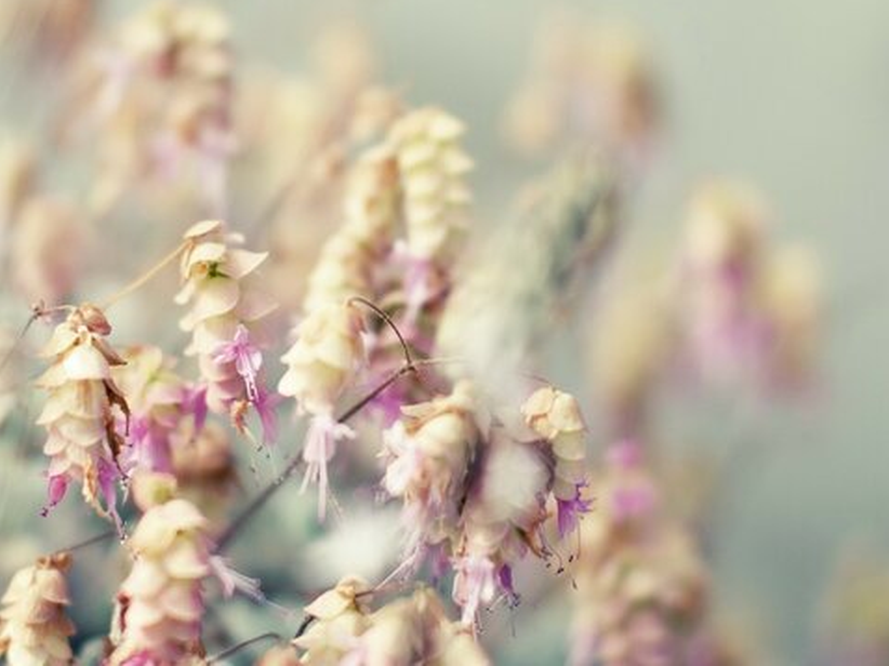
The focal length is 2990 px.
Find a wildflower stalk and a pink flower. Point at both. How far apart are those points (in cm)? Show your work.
Wildflower stalk: at (300, 454), depth ≈ 59.2 cm
Pink flower: at (322, 452), depth ≈ 56.8 cm
Gap across the image ≈ 0.5 cm
Depth gap = 59.2 - 56.8 = 2.4 cm
Straight-line distance = √(gap across the image² + depth gap²) = √(0.5² + 2.4²) = 2.5 cm
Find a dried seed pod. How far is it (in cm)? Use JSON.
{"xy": [82, 412], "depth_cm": 54.3}
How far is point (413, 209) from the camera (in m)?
0.641
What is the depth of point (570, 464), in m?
0.555
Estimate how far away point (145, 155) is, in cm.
78.3
